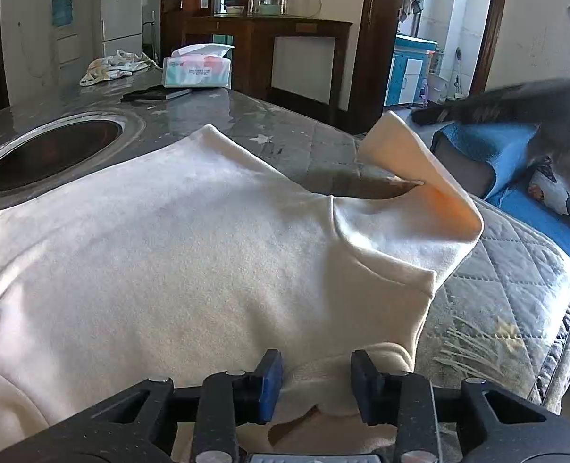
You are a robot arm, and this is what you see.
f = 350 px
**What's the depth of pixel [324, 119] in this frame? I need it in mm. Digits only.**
2400

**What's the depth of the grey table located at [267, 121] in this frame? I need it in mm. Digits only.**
465

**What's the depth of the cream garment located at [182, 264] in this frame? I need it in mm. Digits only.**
223

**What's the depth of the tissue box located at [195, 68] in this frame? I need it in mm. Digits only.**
572

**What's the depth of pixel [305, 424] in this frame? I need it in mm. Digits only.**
140

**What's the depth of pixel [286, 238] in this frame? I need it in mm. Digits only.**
247

